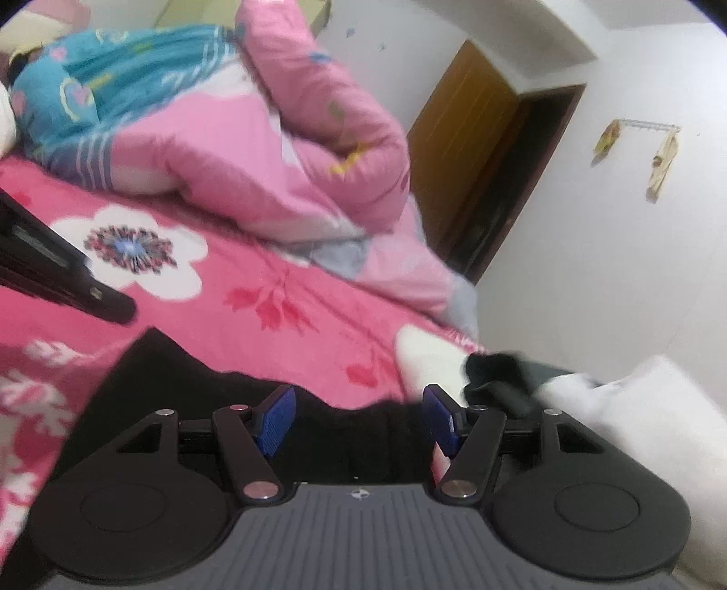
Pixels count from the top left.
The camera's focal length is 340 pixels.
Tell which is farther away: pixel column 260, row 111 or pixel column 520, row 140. Pixel column 520, row 140.
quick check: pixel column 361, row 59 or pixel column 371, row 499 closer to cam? Pixel column 371, row 499.
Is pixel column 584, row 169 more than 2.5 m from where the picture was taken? Nope.
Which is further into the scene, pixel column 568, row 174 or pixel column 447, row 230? Pixel column 447, row 230.
